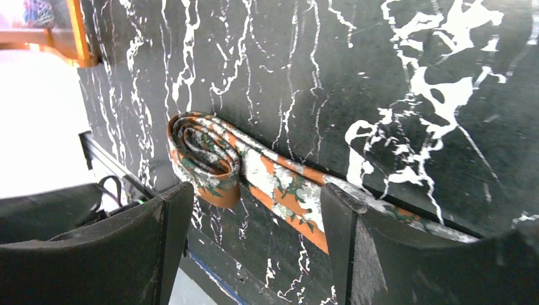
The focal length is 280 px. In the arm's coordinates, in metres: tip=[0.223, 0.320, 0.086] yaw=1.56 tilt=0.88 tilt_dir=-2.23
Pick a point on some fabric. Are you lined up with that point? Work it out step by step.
Fabric: pixel (221, 160)
Where the gripper would land if it went straight down: (326, 152)
Error right in the picture ≈ -0.089 m
Error up in the picture ≈ -0.024 m
Picture right, in the arm's axes = (cos(yaw), sin(yaw)) = (cos(1.56), sin(1.56)) = (0.011, 1.000)
Picture up, in the arm's axes = (-sin(yaw), cos(yaw)) = (-1.000, 0.011)
Move = error right × picture right + error up × picture up = -0.089 × (0.011, 1.000) + (-0.024) × (-1.000, 0.011) = (0.023, -0.089) m
Goal = tip + move = (0.223, 0.320) + (0.023, -0.089) = (0.246, 0.231) m
Distance to move = √(0.023² + (-0.089)²) = 0.092 m
Lined up (within 0.02 m)? 0.092 ≥ 0.02, so no
